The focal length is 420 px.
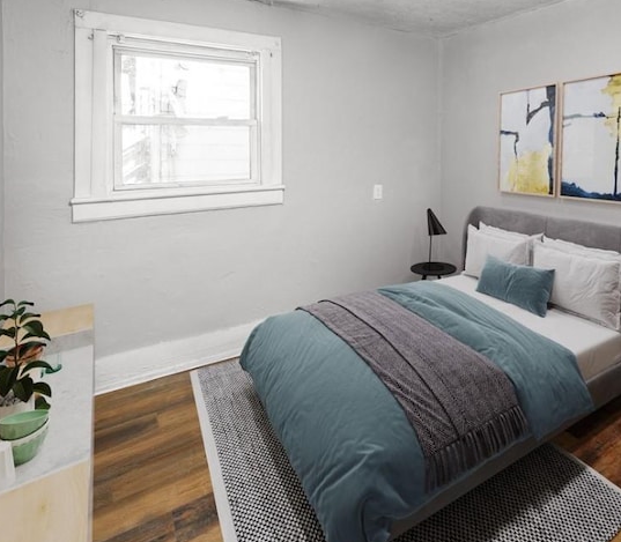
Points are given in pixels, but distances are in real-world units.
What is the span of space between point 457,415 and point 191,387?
1806 millimetres

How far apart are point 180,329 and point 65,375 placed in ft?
3.66

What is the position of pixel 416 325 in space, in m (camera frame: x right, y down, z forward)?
(0.55, 0.28, 2.15)

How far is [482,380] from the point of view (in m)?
1.74

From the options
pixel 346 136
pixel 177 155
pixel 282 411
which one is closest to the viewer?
pixel 282 411

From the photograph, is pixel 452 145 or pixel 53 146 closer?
pixel 53 146

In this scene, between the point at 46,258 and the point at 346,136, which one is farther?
the point at 346,136

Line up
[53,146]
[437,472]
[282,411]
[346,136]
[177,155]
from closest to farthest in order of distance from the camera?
[437,472], [282,411], [53,146], [177,155], [346,136]

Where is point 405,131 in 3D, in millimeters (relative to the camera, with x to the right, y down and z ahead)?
(845, -1244, 3698)

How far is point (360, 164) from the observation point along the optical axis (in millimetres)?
3531

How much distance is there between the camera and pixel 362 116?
11.4 feet

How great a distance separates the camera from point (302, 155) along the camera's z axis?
10.7 feet

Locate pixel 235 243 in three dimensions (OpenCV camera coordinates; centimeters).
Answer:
(-55, -20, 310)

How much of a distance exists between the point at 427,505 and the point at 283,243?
84.5 inches

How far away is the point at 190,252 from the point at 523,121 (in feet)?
8.62

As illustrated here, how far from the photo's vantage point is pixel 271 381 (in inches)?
81.5

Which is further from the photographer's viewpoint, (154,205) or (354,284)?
(354,284)

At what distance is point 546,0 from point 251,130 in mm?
2192

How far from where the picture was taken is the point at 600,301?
235 centimetres

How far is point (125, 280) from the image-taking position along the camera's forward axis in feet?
9.05

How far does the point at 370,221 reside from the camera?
3659 millimetres

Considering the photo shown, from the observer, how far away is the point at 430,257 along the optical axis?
4050 mm

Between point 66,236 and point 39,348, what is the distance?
99 centimetres
